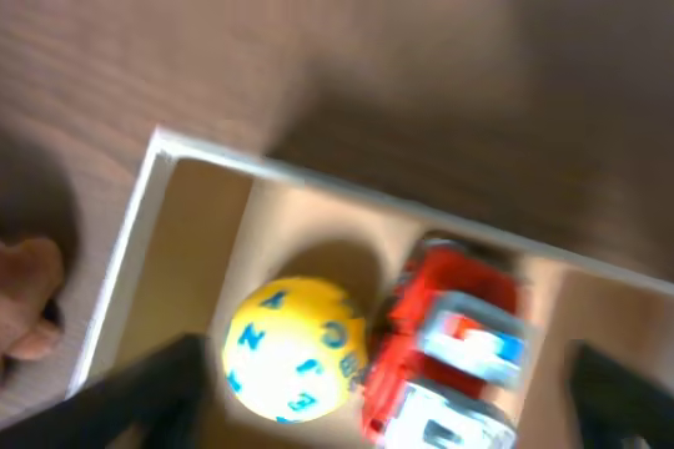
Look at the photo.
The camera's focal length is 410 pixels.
- Turned upside down, would this picture show the brown plush on the gripper's right?
- yes
- Which way, right or left, would I slide the gripper in a photo edit to move it toward the brown plush?
- left
- Counting sideways only, which of the red toy truck or the yellow ball sits farther from the left side of the frame?
- the red toy truck
- To narrow the gap between the yellow ball and the red toy truck by nudging only the red toy truck, which side of the red toy truck do you touch, right or left, in the camera's view?
- right
